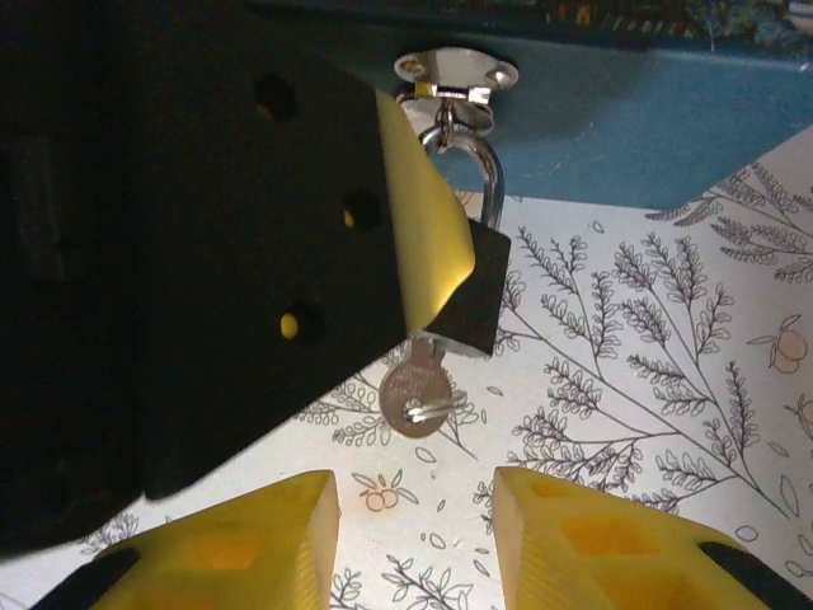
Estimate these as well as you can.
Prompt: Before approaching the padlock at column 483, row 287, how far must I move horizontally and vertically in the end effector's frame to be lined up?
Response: right by 0.014 metres and up by 0.030 metres

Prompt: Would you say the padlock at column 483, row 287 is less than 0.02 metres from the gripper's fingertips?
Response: no

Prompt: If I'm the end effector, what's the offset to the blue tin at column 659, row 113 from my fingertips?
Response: right by 0.051 metres, up by 0.064 metres and forward by 0.040 metres

